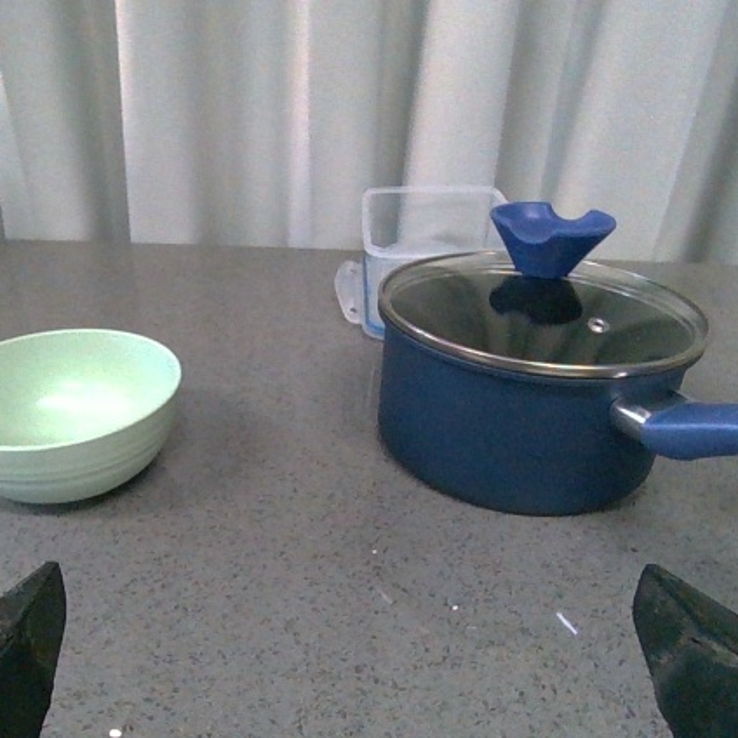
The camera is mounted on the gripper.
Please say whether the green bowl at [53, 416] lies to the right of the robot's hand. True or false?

False

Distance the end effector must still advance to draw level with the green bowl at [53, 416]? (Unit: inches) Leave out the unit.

11.7

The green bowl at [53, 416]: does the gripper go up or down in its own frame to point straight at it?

down

